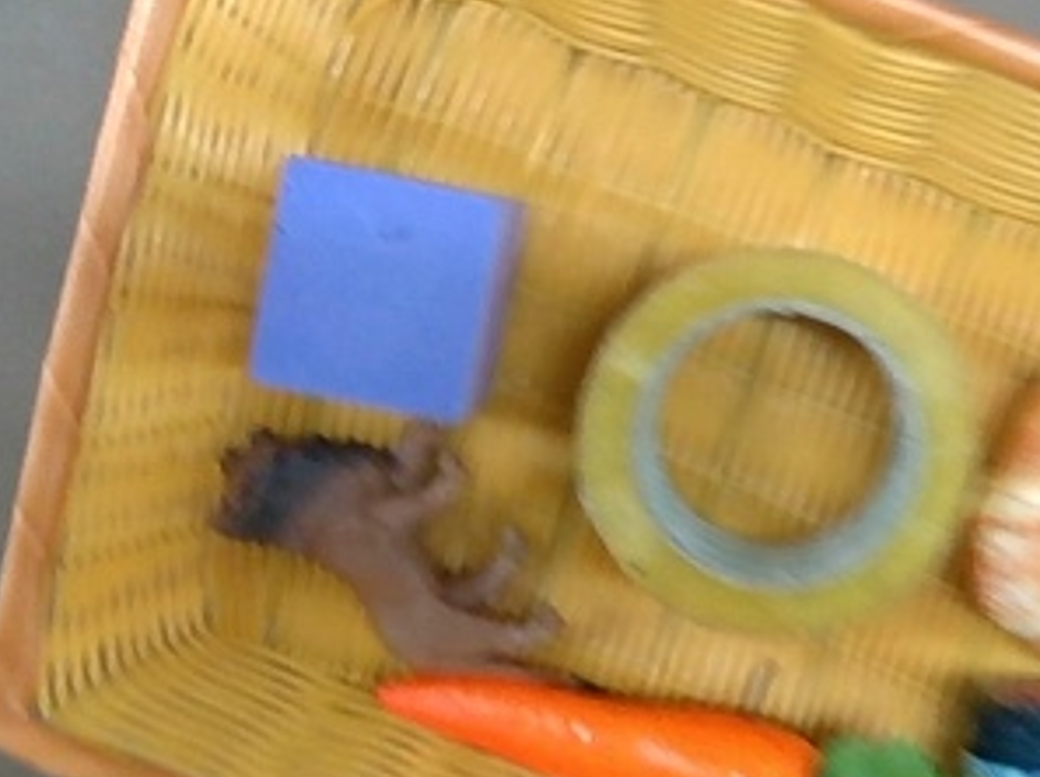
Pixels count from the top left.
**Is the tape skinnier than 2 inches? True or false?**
false

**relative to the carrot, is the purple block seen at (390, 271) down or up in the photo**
up

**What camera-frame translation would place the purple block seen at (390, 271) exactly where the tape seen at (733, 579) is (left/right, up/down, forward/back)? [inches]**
3.6 to the right / 3.3 down / 1.1 forward

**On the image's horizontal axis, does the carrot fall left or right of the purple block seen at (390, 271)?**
right

